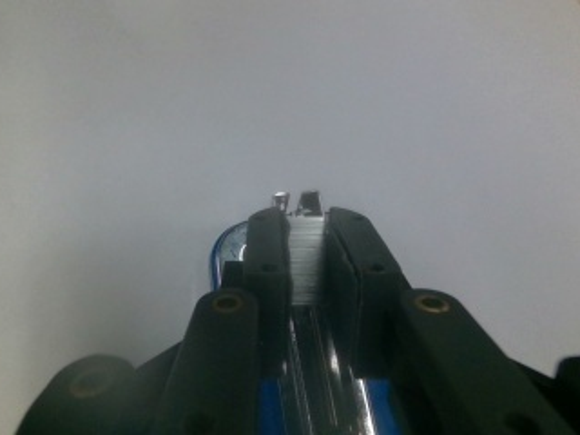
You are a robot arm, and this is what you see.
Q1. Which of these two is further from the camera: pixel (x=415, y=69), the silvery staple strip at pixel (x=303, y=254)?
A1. pixel (x=415, y=69)

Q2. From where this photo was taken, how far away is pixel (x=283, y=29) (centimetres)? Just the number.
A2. 20.6

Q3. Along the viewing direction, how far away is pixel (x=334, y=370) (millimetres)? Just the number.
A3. 92

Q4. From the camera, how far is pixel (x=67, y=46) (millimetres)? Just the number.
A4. 191

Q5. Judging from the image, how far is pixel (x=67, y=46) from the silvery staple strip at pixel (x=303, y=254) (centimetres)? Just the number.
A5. 17.6

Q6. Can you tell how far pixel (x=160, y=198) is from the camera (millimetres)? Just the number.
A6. 158

